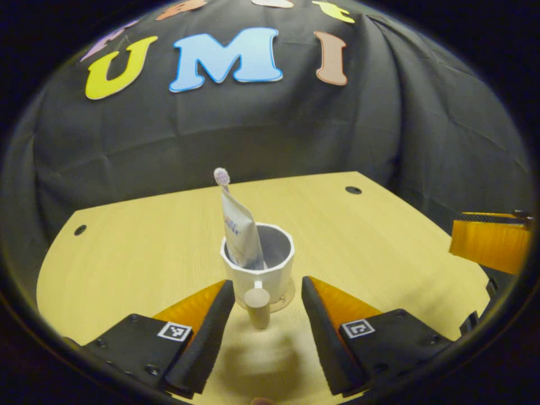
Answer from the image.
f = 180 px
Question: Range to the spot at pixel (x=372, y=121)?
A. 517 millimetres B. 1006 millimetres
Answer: A. 517 millimetres

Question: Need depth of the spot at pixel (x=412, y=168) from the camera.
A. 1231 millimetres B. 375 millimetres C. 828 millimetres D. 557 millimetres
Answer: D. 557 millimetres

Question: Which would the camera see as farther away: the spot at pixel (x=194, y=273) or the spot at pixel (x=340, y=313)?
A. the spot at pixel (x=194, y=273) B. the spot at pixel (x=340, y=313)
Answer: A. the spot at pixel (x=194, y=273)

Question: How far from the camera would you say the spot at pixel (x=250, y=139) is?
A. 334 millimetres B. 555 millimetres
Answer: B. 555 millimetres

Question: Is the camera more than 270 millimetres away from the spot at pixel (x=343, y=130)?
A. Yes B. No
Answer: A. Yes

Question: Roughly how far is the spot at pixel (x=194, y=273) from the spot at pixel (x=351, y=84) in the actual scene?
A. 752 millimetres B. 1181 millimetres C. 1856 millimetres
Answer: A. 752 millimetres

